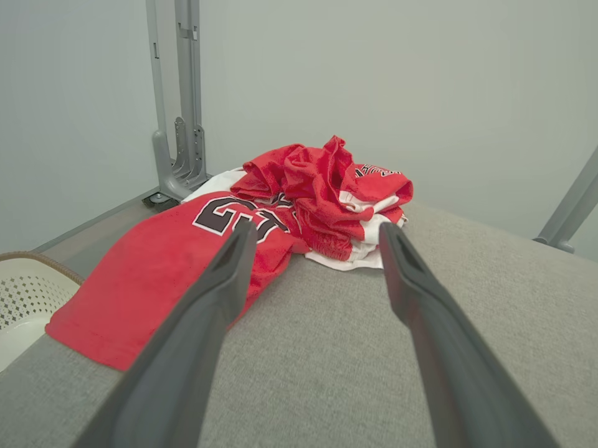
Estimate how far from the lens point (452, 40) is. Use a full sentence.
In this image, the depth of point (452, 40) is roughly 0.526 meters.

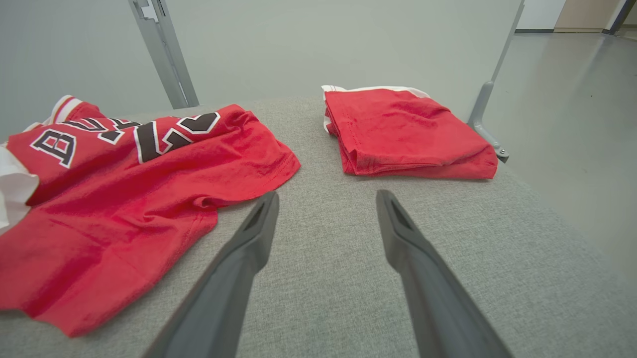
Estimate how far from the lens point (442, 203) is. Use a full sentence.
In this image, the depth of point (442, 203) is roughly 0.238 meters.

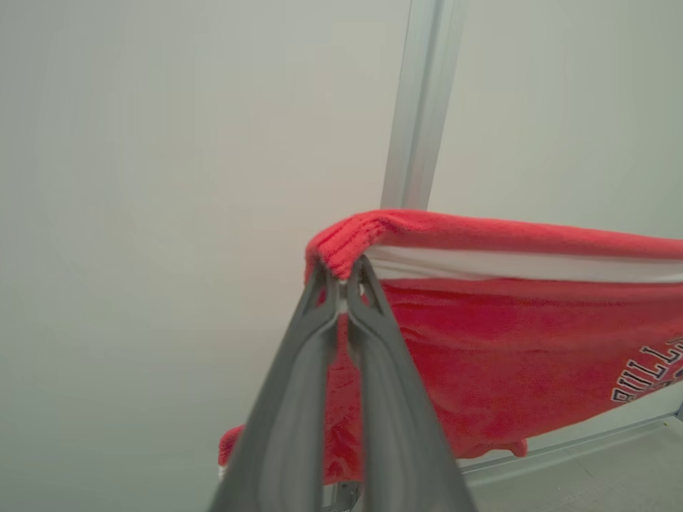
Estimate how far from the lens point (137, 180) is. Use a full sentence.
In this image, the depth of point (137, 180) is roughly 0.275 meters.

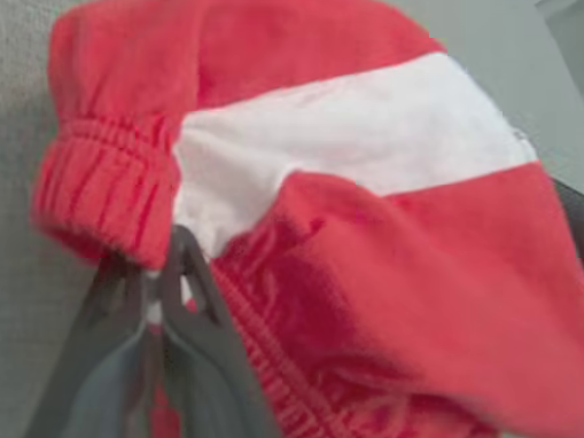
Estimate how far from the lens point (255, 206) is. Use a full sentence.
In this image, the depth of point (255, 206) is roughly 0.129 meters.

